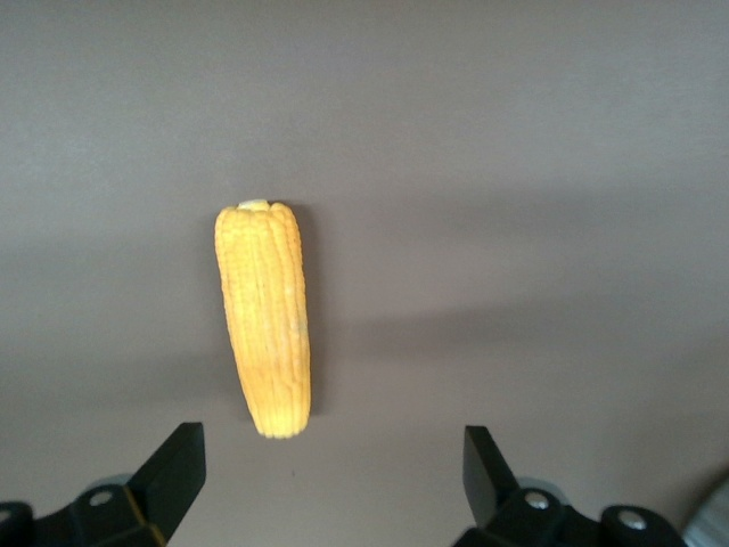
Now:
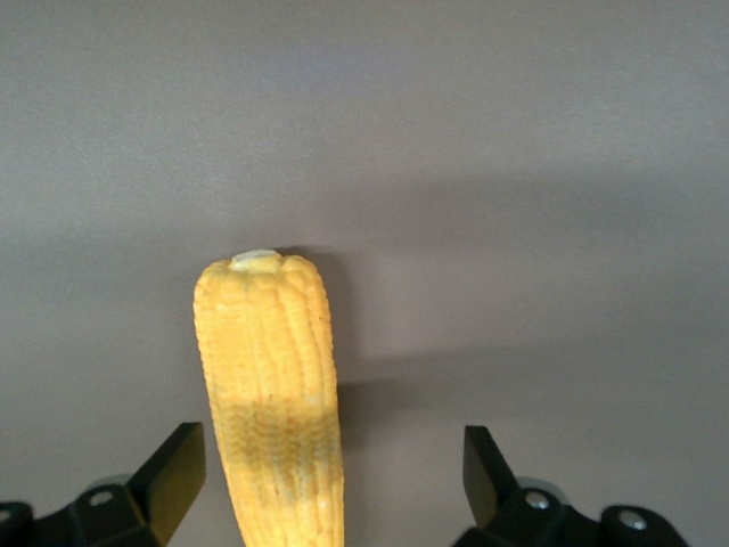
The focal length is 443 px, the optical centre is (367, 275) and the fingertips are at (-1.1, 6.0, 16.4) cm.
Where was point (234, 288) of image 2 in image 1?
[241, 218]
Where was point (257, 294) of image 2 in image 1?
[256, 221]
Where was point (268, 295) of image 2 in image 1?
[262, 222]
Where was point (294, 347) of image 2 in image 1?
[278, 255]
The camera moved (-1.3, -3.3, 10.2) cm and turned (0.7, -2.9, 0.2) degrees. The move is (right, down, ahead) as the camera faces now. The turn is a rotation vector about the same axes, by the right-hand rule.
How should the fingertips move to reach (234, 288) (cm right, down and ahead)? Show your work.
Match in image 1: (241, 218)
Lens distortion: small
With the camera's turn undone = (241, 218) rotated by (-0.7, 2.9, -0.2) degrees = (265, 225)
Disparity in y = 225 - 288 = -63 px
Pixels from centre = 225 - 275 = -50 px
Depth = (focal length * move down - pixels from centre * move ahead) / disparity = (443 * (-3.3) - (-50) * 10.2) / (-63) = (-1461.9 - (-510)) / (-63) = -951.9 / (-63) = 15.1 cm
Right of the camera = (x - centre x) * depth / focal length = (234 - 367) * 15.1 / 443 = -4.5 cm
Down from the camera = (y - centre y) * depth / focal length = (288 - 275) * 15.1 / 443 = 0.4 cm
From the fingertips = (right, down, depth) - fingertips = (-4.5, 0.4, 15.1) - (-1.1, 6.0, 16.4) = (-3.4, -5.6, -1.3) cm
Would closing now pinch that exact spot? no
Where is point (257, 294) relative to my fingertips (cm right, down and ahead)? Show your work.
Match in image 1: (256, 221)
Lens distortion: small
With the camera's turn undone = (256, 221) rotated by (-0.7, 2.9, -0.2) degrees = (280, 227)
Disparity in y = 227 - 294 = -67 px
Pixels from centre = 227 - 275 = -48 px
Depth = (focal length * move down - pixels from centre * move ahead) / disparity = (443 * (-3.3) - (-48) * 10.2) / (-67) = (-1461.9 - (-489.6)) / (-67) = -972.3 / (-67) = 14.5 cm
Right of the camera = (x - centre x) * depth / focal length = (257 - 367) * 14.5 / 443 = -3.6 cm
Down from the camera = (y - centre y) * depth / focal length = (294 - 275) * 14.5 / 443 = 0.6 cm
From the fingertips = (right, down, depth) - fingertips = (-3.6, 0.6, 14.5) - (-1.1, 6.0, 16.4) = (-2.5, -5.4, -1.9) cm
Would closing now pinch that exact spot? no
